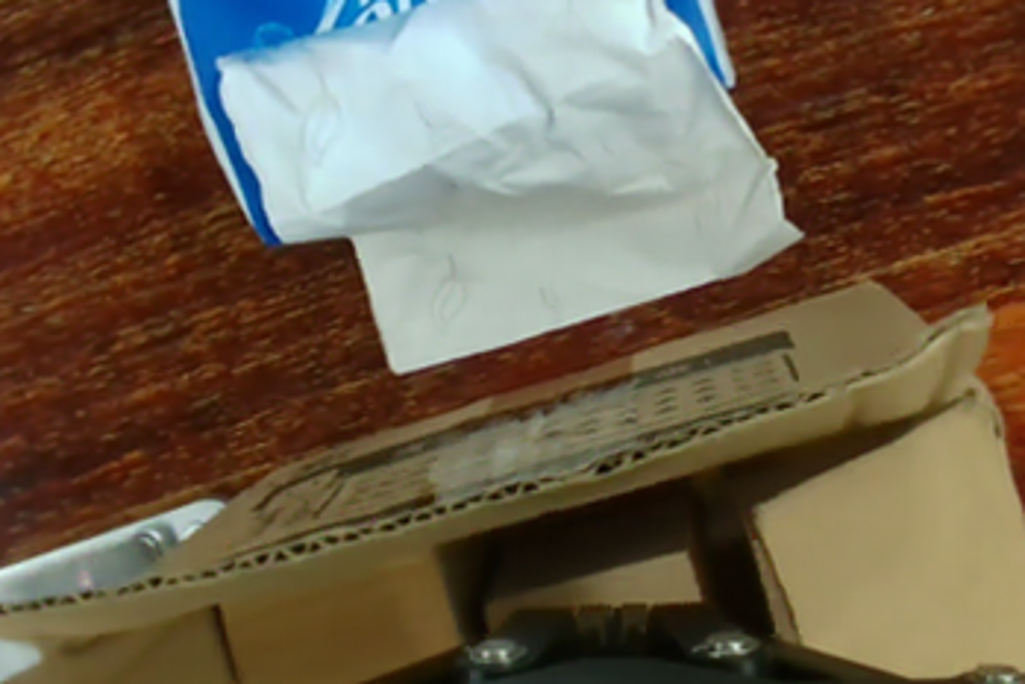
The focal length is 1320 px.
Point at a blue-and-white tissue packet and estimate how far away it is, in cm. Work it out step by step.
Location: (444, 4)
Endpoints: (221, 160), (712, 8)
Span in the image = √((712 − 221)² + (160 − 8)²) = 514 px
Physical span ≈ 14.5 cm
Depth = focal length × physical span / span in the image = 1320 × 14.5 / 514 = 37.2 cm
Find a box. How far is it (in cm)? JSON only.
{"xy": [856, 500], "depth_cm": 26.6}
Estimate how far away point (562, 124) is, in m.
0.367
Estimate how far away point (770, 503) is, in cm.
26.1
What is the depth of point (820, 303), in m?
0.403
